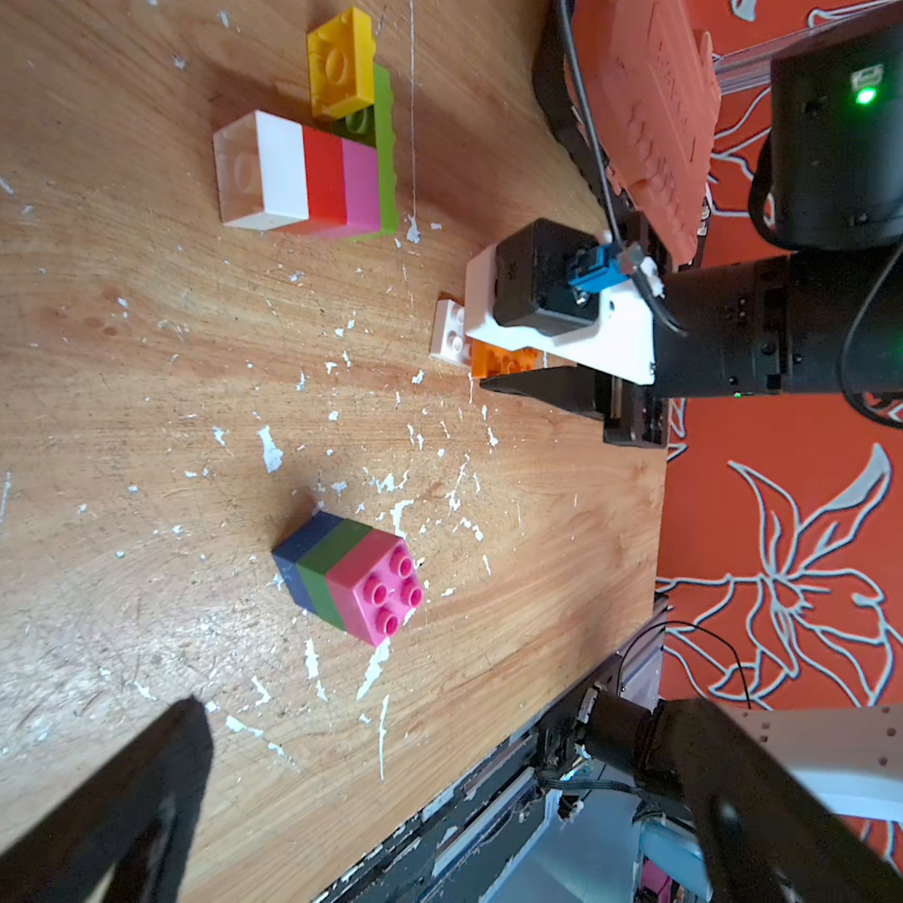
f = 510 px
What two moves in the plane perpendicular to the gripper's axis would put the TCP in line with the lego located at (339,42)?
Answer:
0.043 m left, 0.131 m up
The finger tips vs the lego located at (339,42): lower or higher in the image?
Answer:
lower
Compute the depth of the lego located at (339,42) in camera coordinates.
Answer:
0.213 m
